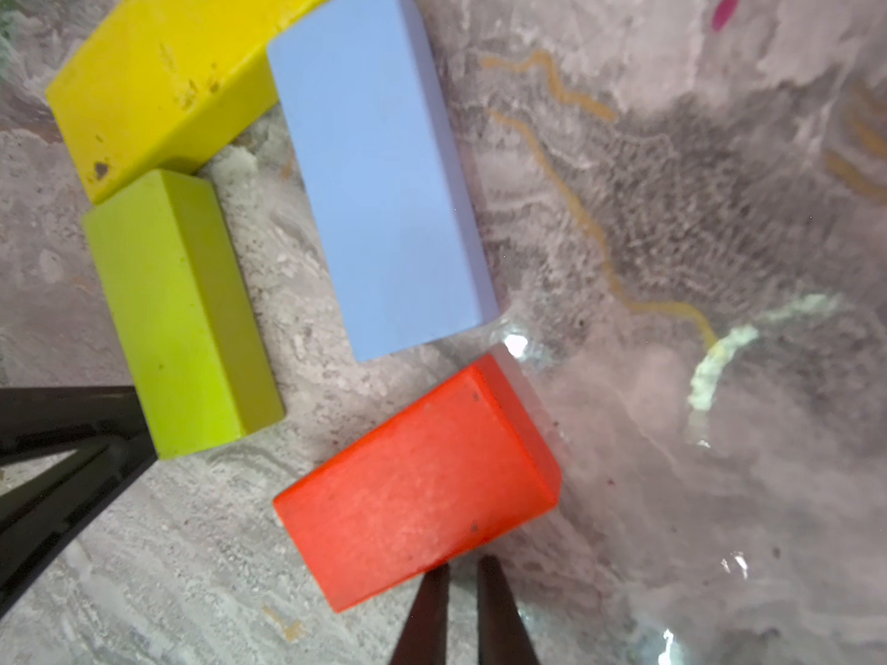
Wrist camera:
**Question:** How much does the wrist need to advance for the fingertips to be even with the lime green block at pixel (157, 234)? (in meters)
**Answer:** 0.032 meters

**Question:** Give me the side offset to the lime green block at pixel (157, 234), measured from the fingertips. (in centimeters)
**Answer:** 7.0 centimeters to the left

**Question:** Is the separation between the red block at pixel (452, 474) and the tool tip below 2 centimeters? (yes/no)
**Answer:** No

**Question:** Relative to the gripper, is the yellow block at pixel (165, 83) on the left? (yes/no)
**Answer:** Yes

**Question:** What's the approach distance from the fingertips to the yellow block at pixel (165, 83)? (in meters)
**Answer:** 0.039 meters

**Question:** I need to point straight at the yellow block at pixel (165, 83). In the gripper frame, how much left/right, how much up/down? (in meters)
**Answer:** 0.064 meters to the left, then 0.097 meters up

